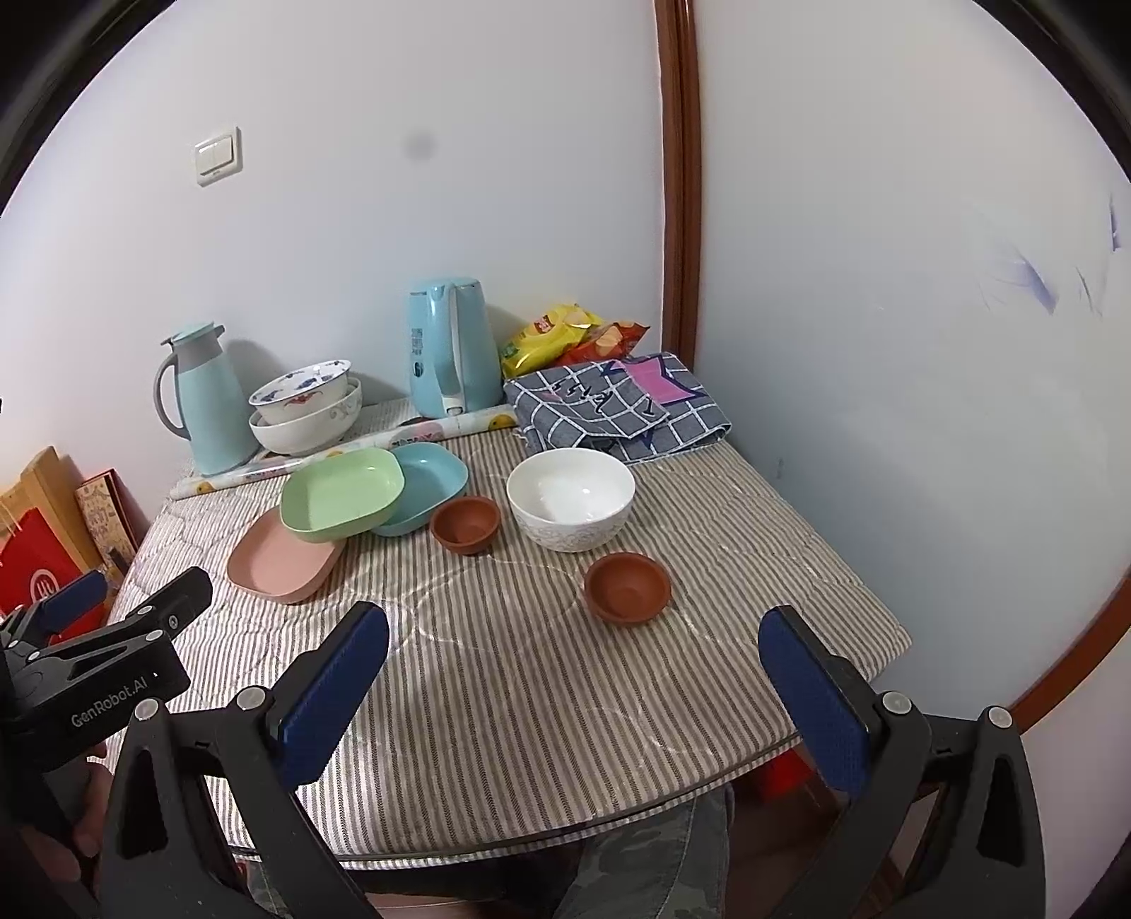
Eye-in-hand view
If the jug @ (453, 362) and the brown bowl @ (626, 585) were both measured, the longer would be the jug.
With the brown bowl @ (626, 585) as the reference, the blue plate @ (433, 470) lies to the left in the picture.
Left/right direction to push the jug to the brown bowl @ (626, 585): right.
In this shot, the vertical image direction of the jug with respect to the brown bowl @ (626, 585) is up.
